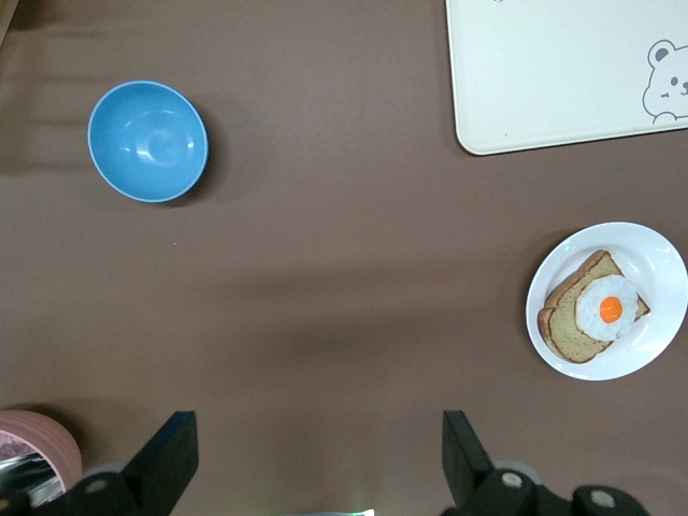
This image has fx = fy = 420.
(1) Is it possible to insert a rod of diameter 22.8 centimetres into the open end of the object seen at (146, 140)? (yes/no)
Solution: no
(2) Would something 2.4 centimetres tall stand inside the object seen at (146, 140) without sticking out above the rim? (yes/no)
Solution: yes
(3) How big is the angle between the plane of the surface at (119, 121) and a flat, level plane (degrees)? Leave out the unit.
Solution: 49
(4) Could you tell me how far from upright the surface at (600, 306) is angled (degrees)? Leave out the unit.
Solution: 77
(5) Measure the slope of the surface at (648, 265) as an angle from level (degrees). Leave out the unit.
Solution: 17
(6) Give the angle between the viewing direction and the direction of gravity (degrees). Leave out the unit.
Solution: 11
